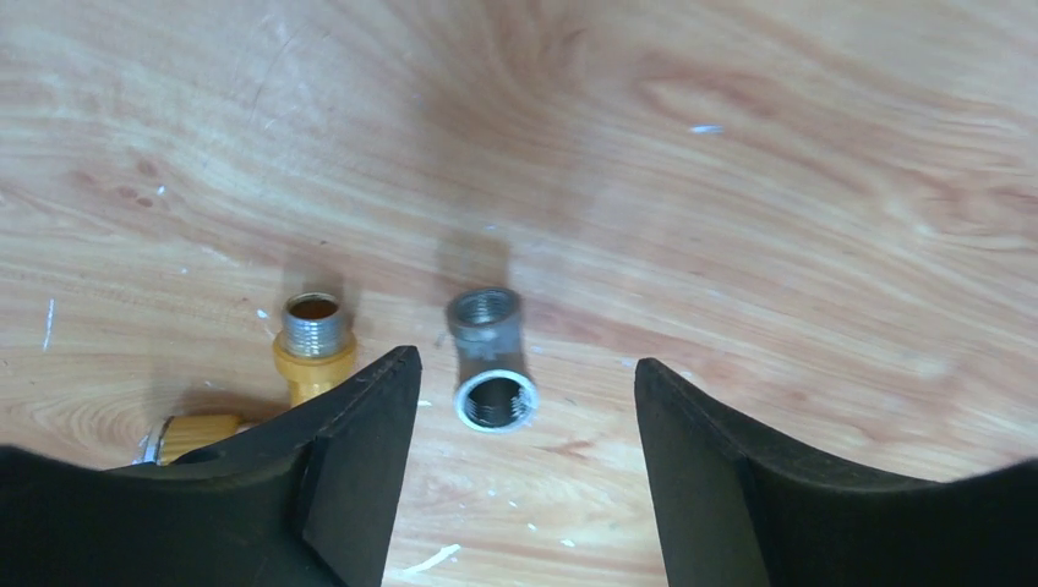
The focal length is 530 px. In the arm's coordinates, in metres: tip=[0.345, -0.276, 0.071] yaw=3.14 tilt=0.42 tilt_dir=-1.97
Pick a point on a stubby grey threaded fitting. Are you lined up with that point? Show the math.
Stubby grey threaded fitting: at (495, 398)
Where the gripper would land: (503, 280)
Error right in the image ≈ -0.007 m
Error up in the image ≈ -0.025 m
Image right, in the arm's axes = (cos(yaw), sin(yaw)) = (cos(3.14), sin(3.14)) = (-1.000, 0.002)
Image up, in the arm's axes = (-sin(yaw), cos(yaw)) = (-0.002, -1.000)
Move = error right × image right + error up × image up = -0.007 × (-1.000, 0.002) + (-0.025) × (-0.002, -1.000) = (0.007, 0.025) m
Target = tip + move = (0.345, -0.276) + (0.007, 0.025) = (0.352, -0.251) m
Length of the move = √(0.007² + 0.025²) = 0.026 m
Lined up (within 0.02 m)? 0.026 ≥ 0.02, so no
